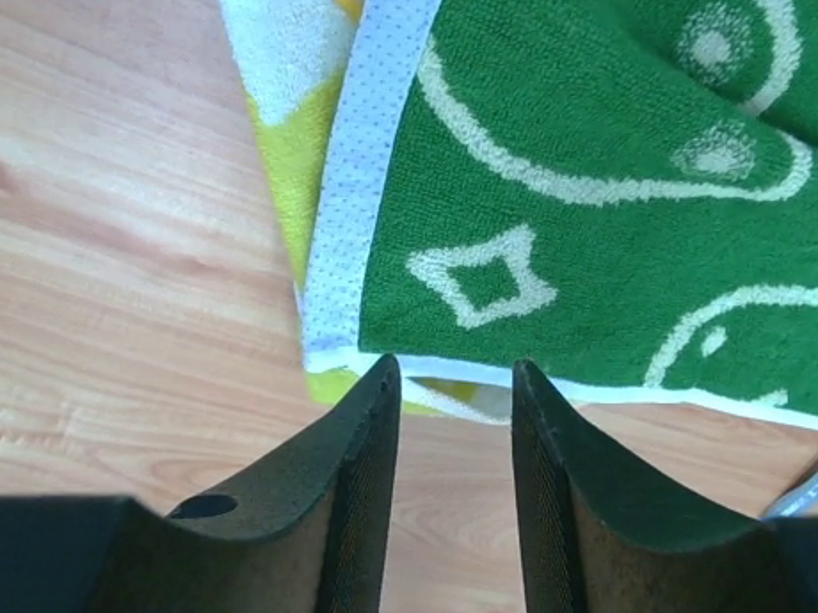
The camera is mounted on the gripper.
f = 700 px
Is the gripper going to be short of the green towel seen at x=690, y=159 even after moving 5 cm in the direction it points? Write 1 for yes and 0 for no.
1
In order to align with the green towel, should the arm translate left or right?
Right.
